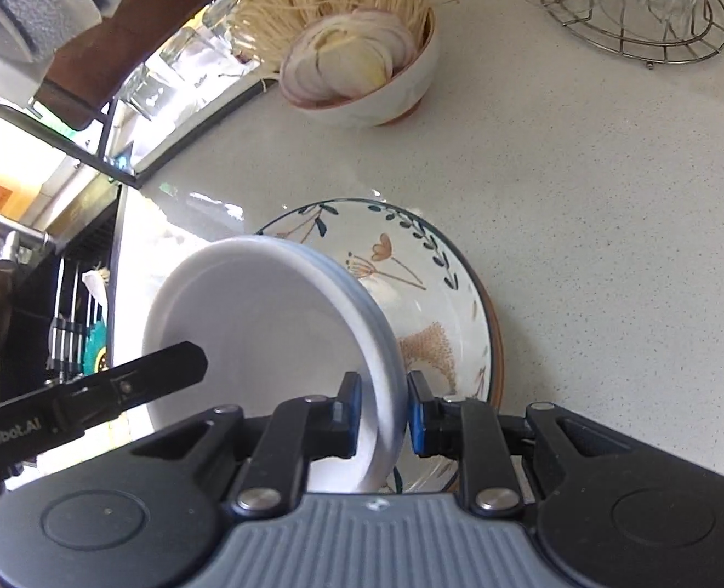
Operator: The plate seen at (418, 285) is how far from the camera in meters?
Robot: ~0.213 m.
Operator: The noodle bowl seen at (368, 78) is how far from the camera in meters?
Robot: ~0.213 m.
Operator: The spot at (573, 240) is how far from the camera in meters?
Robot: ~0.208 m.
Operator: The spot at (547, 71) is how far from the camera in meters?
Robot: ~0.238 m.
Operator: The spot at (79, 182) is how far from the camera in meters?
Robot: ~0.583 m.
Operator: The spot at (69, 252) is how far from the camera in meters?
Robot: ~0.566 m.
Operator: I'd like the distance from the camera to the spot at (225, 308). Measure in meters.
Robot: ~0.163 m.
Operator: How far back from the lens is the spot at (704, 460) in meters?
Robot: ~0.144 m.
